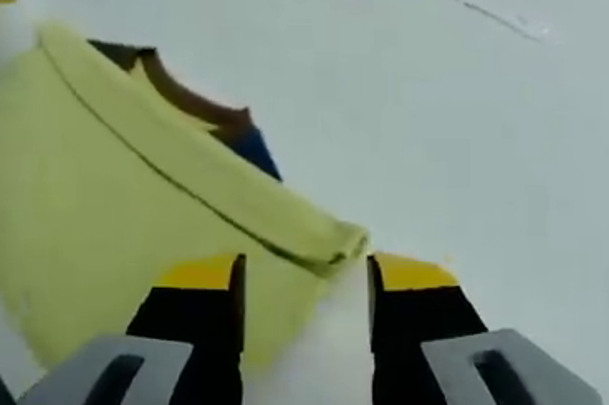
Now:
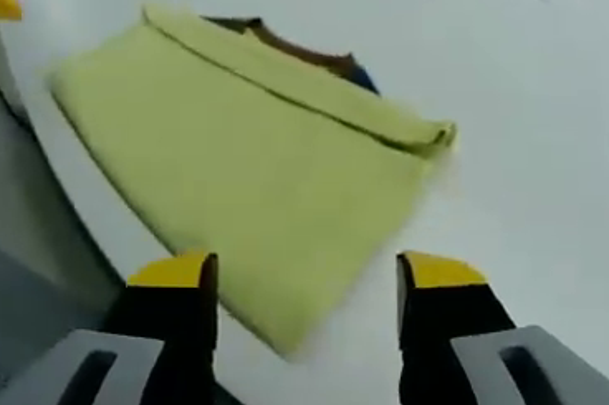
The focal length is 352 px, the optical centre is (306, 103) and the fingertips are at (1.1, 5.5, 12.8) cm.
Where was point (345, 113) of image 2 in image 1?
[225, 204]
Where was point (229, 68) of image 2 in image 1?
[102, 119]
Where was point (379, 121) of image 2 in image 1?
[266, 223]
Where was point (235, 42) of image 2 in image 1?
[117, 81]
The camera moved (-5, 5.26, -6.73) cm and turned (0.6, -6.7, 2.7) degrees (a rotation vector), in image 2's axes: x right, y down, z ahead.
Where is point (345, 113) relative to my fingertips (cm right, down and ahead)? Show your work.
Match in image 1: (225, 204)
Lens distortion: small
With the camera's turn undone = (225, 204) rotated by (-0.6, 6.7, -2.7) degrees = (272, 209)
Parallax in y = 209 − 113 = 96 px
Pixels from centre = 209 − 103 = 106 px
Depth = (focal length × move down − pixels from centre × move ahead) / parallax = (352 × 5.26 − 106 × (-6.73)) / 96 = (1851.52 − (-713.38)) / 96 = 2564.9 / 96 = 26.7 cm
Right of the camera = (x − centre x) × depth / focal length = (345 − 306) × 26.7 / 352 = 3.0 cm
Down from the camera = (y − centre y) × depth / focal length = (113 − 103) × 26.7 / 352 = 0.8 cm
Offset = (right, down, depth) − fingertips = (3.0, 0.8, 26.7) − (1.1, 5.5, 12.8) = (1.9, -4.7, 13.9) cm
Between the fingers? no
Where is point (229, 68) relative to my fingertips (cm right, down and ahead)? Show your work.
Match in image 1: (102, 119)
Lens distortion: too large to triangulate
Depth by eye ≈ 31.0 cm
Right of the camera ≈ -7.0 cm
Down from the camera ≈ -3.1 cm
Offset = (right, down, depth) − fingertips = (-7.0, -3.1, 31.0) − (1.1, 5.5, 12.8) = (-8.1, -8.6, 18.2) cm
Between the fingers? no
